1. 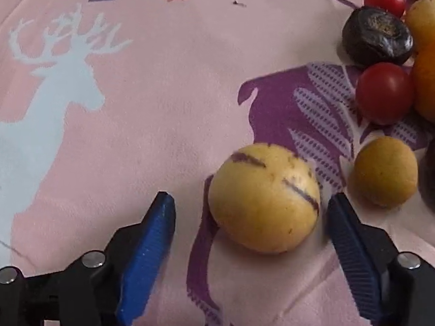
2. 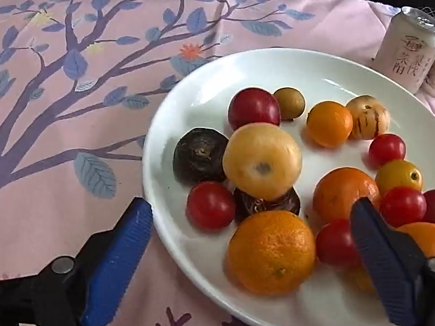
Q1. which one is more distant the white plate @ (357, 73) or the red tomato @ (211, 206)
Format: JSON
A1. {"result": "white plate"}

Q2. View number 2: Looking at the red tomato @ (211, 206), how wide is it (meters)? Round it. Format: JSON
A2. {"result_m": 0.03}

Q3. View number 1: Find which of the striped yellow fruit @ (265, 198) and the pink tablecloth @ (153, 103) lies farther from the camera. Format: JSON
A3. {"result": "pink tablecloth"}

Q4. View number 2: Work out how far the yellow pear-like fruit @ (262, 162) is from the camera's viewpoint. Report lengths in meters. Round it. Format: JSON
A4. {"result_m": 0.16}

